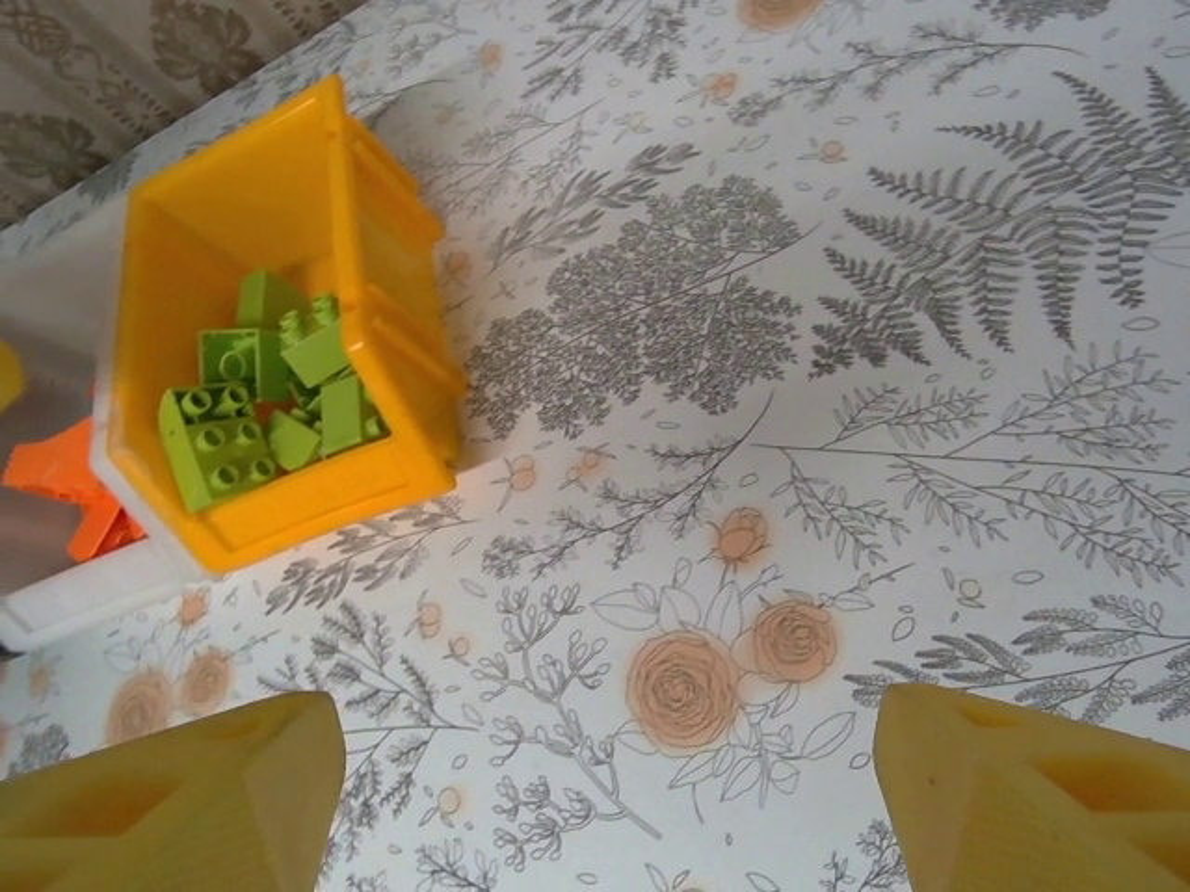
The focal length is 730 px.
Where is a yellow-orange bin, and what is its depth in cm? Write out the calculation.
Position in the image: (298, 521)
Opposite edges: (105, 388), (435, 267)
Span in pixels = √((435 − 105)² + (388 − 267)²) = 351 px
Real span ≈ 14.6 cm
Distance from the camera = focal length × real span / span in pixels = 730 × 14.6 / 351 = 30.4 cm
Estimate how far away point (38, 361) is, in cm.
38.2
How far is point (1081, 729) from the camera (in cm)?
7.5
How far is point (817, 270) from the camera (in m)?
0.28
